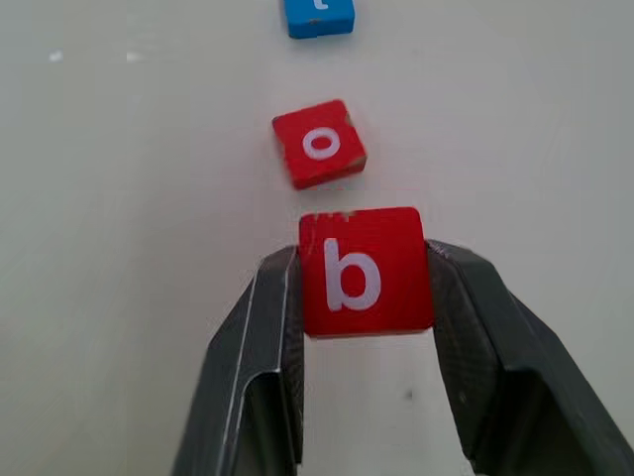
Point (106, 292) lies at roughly 14.5 centimeters from the camera.
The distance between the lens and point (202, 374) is 6.1 centimeters.
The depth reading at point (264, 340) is 6.4 centimeters.
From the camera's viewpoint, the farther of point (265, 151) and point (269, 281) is point (265, 151).
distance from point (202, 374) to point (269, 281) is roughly 2.4 centimeters
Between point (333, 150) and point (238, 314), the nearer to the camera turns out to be point (238, 314).
